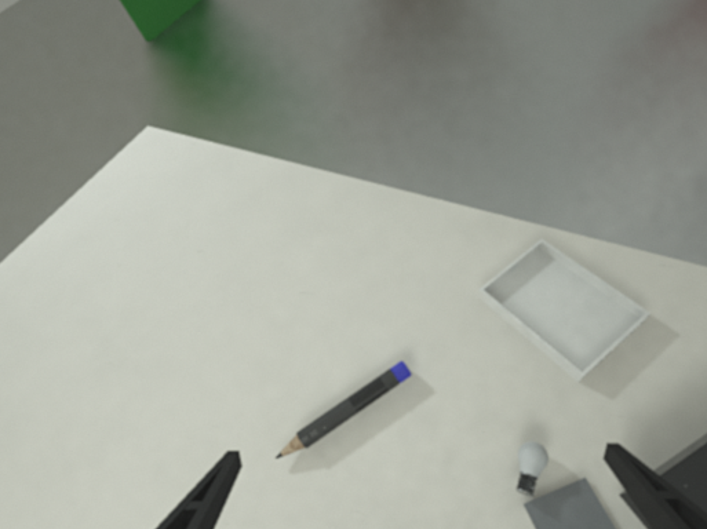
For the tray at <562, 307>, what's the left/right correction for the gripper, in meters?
0.16 meters right
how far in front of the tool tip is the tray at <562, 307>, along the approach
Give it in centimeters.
26 centimeters
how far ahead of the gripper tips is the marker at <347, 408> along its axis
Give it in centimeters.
20 centimeters
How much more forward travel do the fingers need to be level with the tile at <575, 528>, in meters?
0.12 meters
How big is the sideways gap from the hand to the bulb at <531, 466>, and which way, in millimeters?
100 millimeters right
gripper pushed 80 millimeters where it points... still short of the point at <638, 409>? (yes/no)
yes
